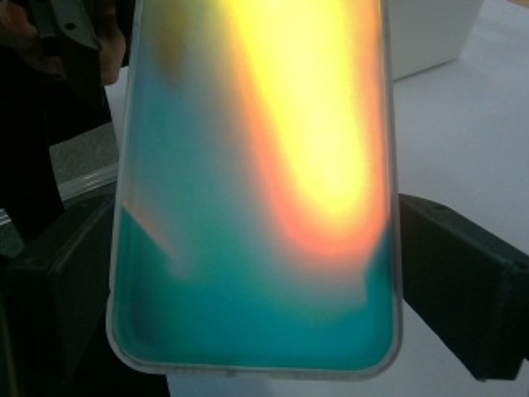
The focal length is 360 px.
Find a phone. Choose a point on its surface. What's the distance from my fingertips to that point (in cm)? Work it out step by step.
Where the fingertips would meet: at (247, 219), depth ≈ 11.2 cm
Phone: at (255, 260), depth ≈ 8.0 cm
Forward = object depth - fingertip depth = 8.0 - 11.2 = -3.2 cm
Right of the fingertips ≈ -0.1 cm
Down from the fingertips ≈ 0.7 cm
Distance = √(forward² + right² + down²) = √((-3.2)² + (-0.1)² + 0.7²) = 3.3 cm
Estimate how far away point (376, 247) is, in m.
0.080
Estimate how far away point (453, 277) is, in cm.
7.3
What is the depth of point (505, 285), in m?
0.063
